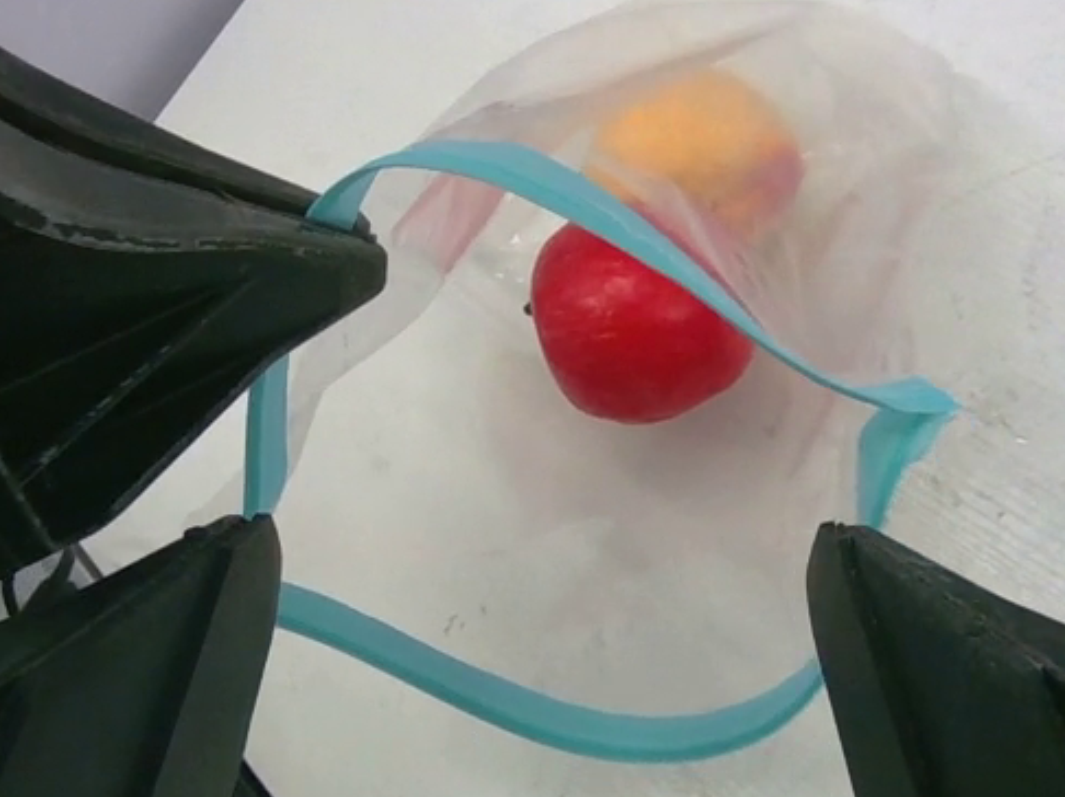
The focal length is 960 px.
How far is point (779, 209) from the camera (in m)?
0.386
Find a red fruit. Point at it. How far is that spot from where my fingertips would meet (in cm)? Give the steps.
Where the fingertips would meet: at (541, 538), depth ≈ 14.9 cm
Red fruit: at (640, 351), depth ≈ 30.1 cm
Forward = object depth − fingertip depth = 30.1 − 14.9 = 15.2 cm
Right of the fingertips ≈ 2.8 cm
Down from the fingertips ≈ -4.0 cm
Distance = √(forward² + right² + down²) = √(15.2² + 2.8² + (-4.0)²) = 16.0 cm
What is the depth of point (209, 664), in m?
0.119
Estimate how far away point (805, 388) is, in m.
0.366
